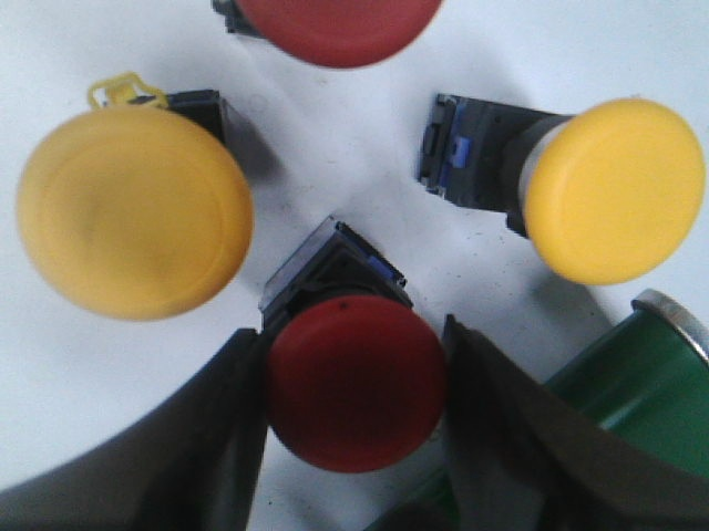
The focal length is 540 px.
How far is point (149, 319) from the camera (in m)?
0.099
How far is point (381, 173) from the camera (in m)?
0.176
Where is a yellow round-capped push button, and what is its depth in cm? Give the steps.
Pixel: (136, 210)
Endpoints: (53, 131), (215, 293)
Size in the image = √((215 - 53)² + (293 - 131)²) = 229 px
Actual size ≈ 3.7 cm
Depth = focal length × actual size / size in the image = 540 × 3.7 / 229 = 8.7 cm
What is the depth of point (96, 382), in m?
0.178
